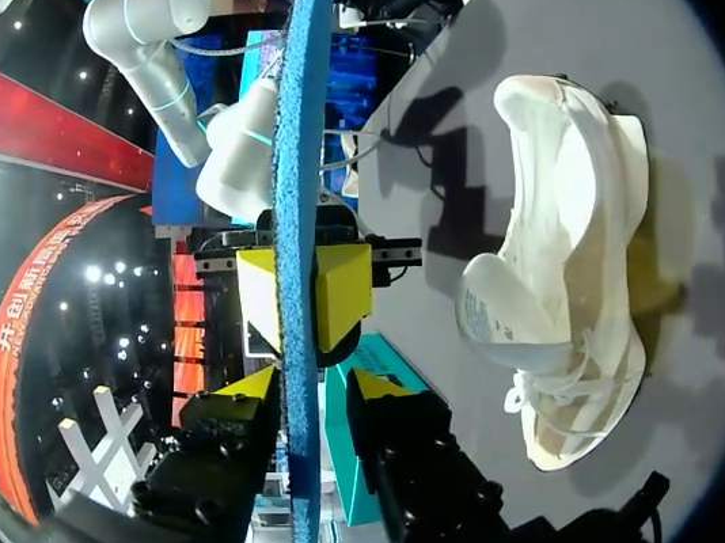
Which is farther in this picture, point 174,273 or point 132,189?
point 174,273

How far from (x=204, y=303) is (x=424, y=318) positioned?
573.1 centimetres

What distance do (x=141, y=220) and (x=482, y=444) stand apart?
6184 mm

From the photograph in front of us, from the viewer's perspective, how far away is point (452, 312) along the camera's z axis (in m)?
0.415

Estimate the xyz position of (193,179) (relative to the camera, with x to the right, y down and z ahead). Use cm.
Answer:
(-134.5, -74.5, 194.3)

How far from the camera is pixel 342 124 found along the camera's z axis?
2.266 meters

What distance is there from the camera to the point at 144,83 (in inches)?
11.18

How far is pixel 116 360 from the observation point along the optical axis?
3.743m

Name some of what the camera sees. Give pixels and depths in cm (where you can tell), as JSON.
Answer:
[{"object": "shoe", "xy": [568, 280], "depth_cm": 11.3}, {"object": "insole", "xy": [302, 213]}]

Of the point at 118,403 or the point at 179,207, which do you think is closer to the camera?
the point at 179,207

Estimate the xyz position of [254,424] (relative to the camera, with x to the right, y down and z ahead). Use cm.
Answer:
(-2.9, 4.4, 7.0)

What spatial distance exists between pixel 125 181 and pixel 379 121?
533.3 cm

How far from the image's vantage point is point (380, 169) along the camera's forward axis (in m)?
0.710

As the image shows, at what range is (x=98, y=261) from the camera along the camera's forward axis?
10.974ft

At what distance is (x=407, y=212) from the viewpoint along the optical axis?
56.8 centimetres

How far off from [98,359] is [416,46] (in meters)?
6.358

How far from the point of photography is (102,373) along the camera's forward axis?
333.9 centimetres

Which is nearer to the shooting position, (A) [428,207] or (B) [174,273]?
(A) [428,207]
